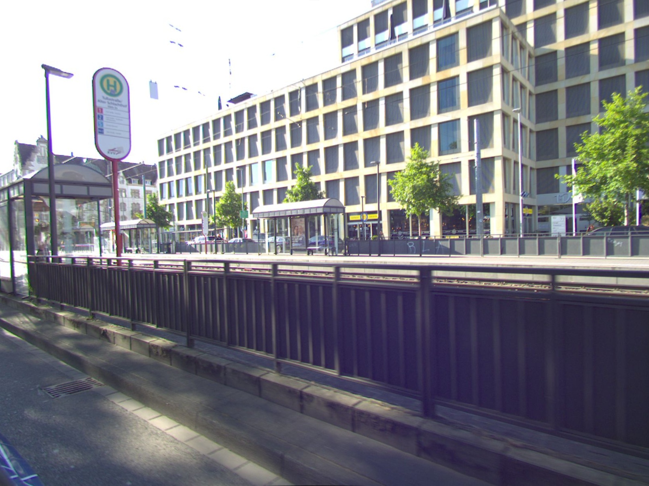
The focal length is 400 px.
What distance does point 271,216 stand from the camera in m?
23.0

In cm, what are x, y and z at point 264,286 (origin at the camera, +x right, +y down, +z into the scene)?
(-131, 92, 876)

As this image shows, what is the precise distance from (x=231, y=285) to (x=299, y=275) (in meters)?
7.49

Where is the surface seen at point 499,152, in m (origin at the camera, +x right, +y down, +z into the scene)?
(14.44, -7.31, 33.67)

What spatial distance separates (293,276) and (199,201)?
170 ft

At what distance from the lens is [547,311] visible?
5066 mm

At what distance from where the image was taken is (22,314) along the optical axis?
26.3 feet

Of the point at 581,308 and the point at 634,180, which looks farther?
the point at 634,180

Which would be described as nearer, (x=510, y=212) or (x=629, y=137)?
(x=629, y=137)

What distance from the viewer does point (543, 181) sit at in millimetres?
41670

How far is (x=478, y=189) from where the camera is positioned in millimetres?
28987

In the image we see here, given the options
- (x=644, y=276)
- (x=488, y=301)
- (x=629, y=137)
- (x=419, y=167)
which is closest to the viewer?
(x=488, y=301)

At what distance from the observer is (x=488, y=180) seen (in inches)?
1367

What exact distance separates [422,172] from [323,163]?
57.3ft

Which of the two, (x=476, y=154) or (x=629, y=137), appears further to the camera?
(x=476, y=154)

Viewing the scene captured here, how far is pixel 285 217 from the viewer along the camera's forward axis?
2463 centimetres

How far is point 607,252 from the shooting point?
14.4 m

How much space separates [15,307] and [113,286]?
489 cm

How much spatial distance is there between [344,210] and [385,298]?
1539 centimetres

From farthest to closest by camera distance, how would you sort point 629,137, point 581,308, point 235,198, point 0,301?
point 235,198 > point 629,137 > point 0,301 > point 581,308

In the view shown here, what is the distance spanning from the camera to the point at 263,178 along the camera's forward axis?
53.3 meters

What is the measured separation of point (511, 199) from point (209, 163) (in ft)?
141

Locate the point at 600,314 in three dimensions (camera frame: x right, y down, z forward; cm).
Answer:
(330, 83, 489)
